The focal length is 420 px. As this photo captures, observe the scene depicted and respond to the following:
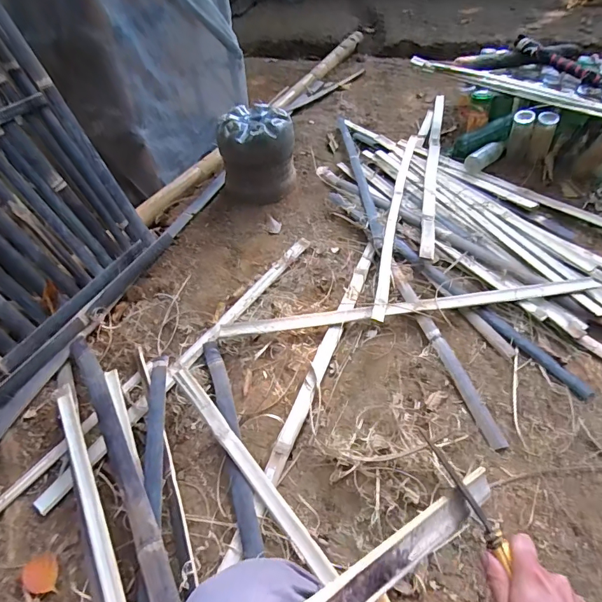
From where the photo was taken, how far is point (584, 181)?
135.2 cm

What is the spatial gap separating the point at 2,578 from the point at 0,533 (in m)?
0.076

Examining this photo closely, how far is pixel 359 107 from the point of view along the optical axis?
1.953 metres

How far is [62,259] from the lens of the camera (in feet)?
3.685

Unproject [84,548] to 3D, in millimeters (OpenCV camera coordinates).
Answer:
(-379, 432, 742)

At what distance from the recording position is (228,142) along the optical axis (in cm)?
128.1

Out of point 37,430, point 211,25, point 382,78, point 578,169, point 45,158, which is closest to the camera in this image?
point 37,430

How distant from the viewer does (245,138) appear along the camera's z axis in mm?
1244

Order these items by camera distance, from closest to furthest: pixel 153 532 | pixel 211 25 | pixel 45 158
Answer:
pixel 153 532 → pixel 45 158 → pixel 211 25

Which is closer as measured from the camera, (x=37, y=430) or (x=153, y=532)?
(x=153, y=532)

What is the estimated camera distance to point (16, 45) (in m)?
1.001

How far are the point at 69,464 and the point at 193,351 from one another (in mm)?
339

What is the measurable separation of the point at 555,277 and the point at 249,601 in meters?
1.021

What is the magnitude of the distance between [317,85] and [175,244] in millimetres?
1359

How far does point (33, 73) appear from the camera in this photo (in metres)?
1.017

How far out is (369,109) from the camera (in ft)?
6.377

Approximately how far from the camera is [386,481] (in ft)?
2.408

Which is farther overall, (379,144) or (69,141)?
(379,144)

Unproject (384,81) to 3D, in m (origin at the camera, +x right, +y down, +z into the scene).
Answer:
(0.427, -1.120, 2.168)

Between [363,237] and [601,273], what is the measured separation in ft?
1.990

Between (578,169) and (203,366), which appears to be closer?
(203,366)

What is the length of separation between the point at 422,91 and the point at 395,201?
1048 millimetres

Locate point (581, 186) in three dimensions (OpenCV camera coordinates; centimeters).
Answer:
(89.8, -36.7, 135.6)
